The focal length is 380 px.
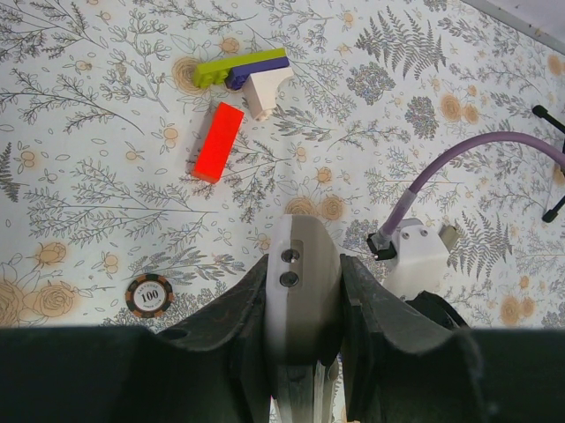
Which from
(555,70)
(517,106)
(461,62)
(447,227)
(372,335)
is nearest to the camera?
(372,335)

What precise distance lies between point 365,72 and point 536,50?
0.382m

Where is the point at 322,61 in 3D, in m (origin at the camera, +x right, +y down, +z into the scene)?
(0.049, -0.181, 0.455)

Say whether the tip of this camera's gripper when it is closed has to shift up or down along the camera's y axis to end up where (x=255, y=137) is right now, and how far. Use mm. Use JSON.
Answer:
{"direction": "up", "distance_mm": 99}

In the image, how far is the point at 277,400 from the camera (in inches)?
4.28

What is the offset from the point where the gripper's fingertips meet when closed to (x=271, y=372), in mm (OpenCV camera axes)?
(-15, 22, -50)

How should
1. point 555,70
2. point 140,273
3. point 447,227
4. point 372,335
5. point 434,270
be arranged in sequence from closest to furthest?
point 372,335, point 434,270, point 140,273, point 447,227, point 555,70

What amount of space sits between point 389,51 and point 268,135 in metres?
0.218

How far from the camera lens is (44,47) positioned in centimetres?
35.1

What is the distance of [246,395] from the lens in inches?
2.80

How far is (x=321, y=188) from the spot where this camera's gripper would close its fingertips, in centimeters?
29.4

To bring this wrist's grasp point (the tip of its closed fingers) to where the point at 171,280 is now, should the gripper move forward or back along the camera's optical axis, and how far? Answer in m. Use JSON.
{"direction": "forward", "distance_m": 0.220}

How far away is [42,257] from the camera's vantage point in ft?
1.097

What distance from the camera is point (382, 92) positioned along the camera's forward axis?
484mm

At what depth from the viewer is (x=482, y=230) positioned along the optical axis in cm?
52.7

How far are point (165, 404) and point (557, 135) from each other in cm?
77.5

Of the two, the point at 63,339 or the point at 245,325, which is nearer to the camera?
the point at 63,339

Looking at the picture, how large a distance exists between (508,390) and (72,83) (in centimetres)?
40.7

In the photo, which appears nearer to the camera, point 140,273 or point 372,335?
point 372,335

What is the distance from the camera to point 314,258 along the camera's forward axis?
107 millimetres

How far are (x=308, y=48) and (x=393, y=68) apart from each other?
12.5 cm

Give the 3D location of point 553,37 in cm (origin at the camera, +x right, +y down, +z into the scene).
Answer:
(50.1, -32.3, 65.1)

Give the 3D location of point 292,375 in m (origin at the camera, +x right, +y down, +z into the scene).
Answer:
(0.003, 0.043, 0.098)

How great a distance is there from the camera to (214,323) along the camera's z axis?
0.082 meters

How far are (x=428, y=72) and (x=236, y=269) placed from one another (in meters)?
0.380

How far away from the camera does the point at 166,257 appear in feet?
1.211

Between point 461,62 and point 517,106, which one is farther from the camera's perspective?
point 517,106
